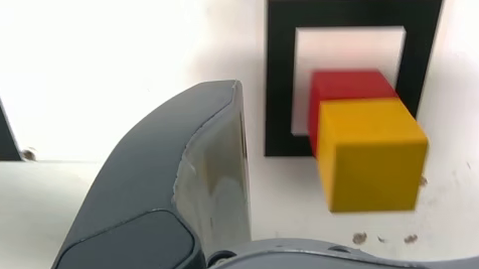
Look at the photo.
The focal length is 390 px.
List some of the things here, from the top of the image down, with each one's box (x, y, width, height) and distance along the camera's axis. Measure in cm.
- red cube: [308, 70, 89, 86], 21.7 cm
- yellow cube: [317, 98, 111, 114], 17.0 cm

